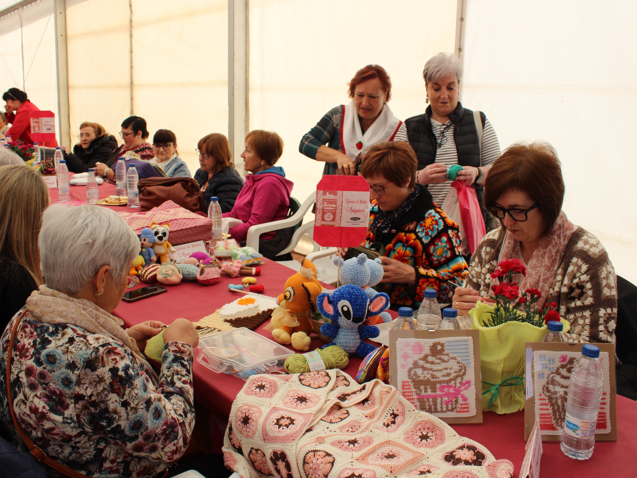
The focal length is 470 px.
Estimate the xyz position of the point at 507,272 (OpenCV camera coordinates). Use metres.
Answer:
(0.52, 0.09, 1.33)

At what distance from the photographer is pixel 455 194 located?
3119 mm

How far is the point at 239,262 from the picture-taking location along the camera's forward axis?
263 cm

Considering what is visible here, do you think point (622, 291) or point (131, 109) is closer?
point (622, 291)

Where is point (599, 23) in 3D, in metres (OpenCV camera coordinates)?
(1.92, -1.47, 3.27)

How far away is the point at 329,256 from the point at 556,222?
178 cm

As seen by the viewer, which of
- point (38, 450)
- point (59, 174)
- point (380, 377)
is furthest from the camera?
point (59, 174)

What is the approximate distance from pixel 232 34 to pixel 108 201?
131 inches

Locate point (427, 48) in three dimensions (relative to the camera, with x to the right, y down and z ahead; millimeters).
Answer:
(1008, -1755, 4388)

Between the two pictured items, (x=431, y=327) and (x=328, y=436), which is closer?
(x=328, y=436)

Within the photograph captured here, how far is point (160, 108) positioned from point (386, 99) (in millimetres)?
5884

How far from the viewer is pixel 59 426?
44.6 inches

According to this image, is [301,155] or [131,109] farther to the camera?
[131,109]

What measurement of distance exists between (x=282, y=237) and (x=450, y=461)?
295cm

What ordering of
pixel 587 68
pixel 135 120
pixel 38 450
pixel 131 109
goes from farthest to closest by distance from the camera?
pixel 131 109 > pixel 135 120 > pixel 587 68 > pixel 38 450

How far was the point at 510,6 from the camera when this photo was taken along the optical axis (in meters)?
3.69

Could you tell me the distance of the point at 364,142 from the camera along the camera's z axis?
3.56 meters

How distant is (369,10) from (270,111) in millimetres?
1910

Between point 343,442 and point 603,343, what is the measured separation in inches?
28.6

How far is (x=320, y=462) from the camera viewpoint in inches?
44.1

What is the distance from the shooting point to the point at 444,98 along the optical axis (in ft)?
10.4

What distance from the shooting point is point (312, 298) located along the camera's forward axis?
5.66 ft

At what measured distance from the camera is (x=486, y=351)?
133 centimetres
